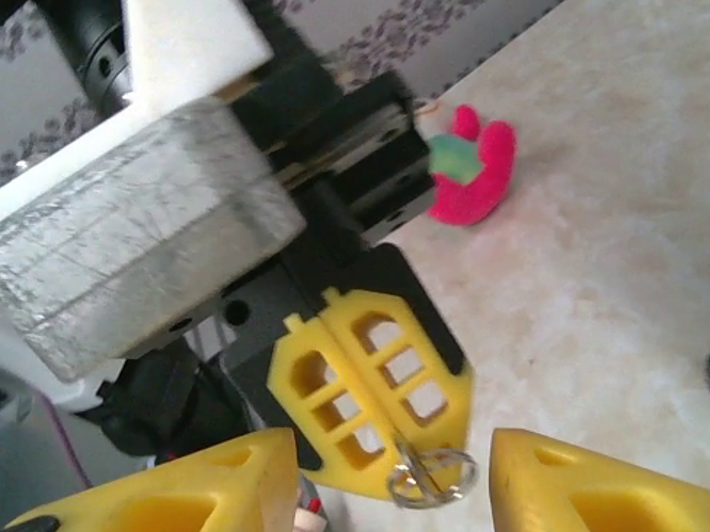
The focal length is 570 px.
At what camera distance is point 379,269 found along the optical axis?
14.0 centimetres

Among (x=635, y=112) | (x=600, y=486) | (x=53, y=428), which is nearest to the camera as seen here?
(x=600, y=486)

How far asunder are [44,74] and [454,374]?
0.558m

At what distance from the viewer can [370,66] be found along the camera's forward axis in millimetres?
733

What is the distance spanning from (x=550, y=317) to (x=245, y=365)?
1.153 feet

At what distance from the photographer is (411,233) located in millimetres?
585

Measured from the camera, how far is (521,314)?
0.458m

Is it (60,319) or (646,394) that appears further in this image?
(646,394)

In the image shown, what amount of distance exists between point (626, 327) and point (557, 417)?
8.3cm

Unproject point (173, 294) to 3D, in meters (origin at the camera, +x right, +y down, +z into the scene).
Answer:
(-0.025, 0.004, 0.081)

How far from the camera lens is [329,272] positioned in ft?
0.456

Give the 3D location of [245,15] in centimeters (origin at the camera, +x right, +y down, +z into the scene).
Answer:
(-1.6, -3.6, 8.1)

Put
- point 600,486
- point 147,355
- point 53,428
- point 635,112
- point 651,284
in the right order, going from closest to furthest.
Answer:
point 600,486, point 651,284, point 147,355, point 635,112, point 53,428

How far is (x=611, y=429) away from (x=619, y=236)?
0.164 m

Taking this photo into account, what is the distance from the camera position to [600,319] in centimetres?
42.0

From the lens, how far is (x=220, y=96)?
0.082m

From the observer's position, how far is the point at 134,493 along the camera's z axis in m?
0.072

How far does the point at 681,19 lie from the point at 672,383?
41.8 cm

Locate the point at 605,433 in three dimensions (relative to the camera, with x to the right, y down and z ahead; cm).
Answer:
(16.5, 11.0, 36.9)

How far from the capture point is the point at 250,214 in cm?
8.0

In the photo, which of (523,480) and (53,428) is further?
(53,428)

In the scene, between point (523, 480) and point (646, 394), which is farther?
point (646, 394)

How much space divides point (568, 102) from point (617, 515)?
0.583 m
